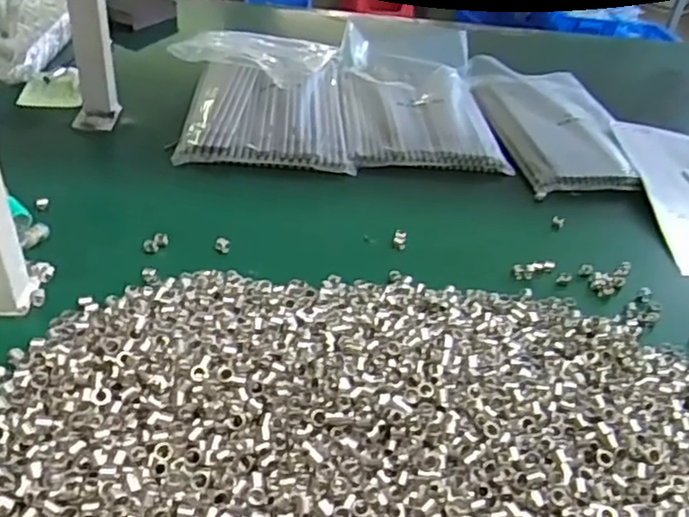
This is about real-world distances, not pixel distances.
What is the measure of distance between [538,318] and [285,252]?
0.224 m

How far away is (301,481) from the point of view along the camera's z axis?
0.367 m

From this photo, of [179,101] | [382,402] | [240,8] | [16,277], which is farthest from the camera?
[240,8]

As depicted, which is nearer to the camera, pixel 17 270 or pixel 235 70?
pixel 17 270

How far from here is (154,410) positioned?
1.327ft

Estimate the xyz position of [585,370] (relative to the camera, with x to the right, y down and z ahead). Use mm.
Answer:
(176, 82, 462)

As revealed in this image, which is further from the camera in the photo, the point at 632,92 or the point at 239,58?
the point at 632,92

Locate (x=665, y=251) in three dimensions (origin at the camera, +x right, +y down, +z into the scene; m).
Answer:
(0.332, -0.008, 0.650)

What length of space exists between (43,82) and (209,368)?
554 millimetres

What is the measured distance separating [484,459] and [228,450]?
0.495ft

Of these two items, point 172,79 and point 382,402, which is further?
point 172,79

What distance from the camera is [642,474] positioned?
38.4cm

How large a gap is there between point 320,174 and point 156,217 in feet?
0.585

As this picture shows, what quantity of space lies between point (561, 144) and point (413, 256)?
0.968 ft

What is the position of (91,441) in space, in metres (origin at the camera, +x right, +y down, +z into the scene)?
(-0.146, 0.106, 0.385)

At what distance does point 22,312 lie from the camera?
0.487 m

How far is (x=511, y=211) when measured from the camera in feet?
2.219

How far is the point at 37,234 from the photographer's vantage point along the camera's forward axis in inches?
21.73

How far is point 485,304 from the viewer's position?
522mm

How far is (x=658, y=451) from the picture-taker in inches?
15.52

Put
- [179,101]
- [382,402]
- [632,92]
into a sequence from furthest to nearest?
[632,92], [179,101], [382,402]

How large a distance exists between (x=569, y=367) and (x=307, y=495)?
8.73 inches

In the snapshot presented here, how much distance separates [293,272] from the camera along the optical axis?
1.820 feet
